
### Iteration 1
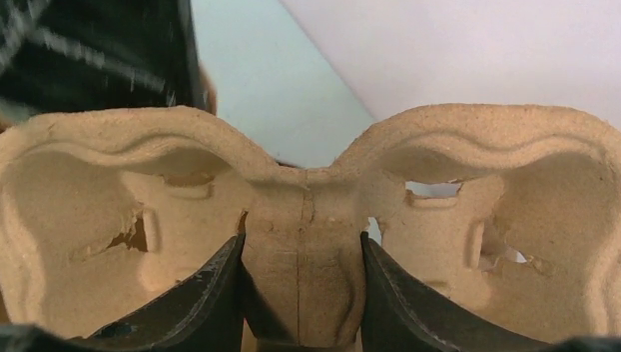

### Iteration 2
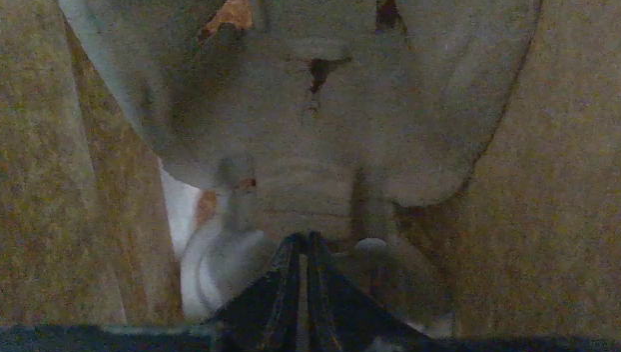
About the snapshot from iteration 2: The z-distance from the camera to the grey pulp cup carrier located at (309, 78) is 0.16 m.
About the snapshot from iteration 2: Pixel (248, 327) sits 0.08 m from the camera.
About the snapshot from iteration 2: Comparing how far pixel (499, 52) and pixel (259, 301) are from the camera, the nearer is pixel (259, 301).
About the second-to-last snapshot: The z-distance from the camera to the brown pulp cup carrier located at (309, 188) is 0.11 m.
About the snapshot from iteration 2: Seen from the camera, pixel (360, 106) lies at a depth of 0.16 m.
